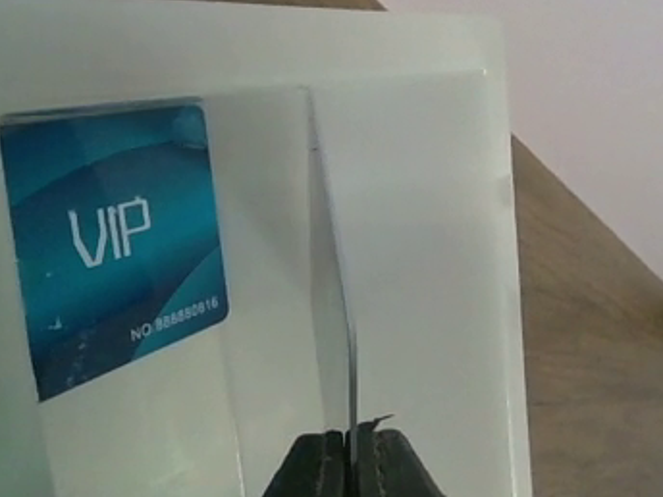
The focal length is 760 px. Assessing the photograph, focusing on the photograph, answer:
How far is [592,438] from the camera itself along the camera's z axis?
469 mm

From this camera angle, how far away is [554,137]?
35.2 cm

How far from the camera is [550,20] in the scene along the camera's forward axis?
252 millimetres

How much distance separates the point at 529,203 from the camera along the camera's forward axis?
1.215ft

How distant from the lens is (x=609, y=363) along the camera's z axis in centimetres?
49.2
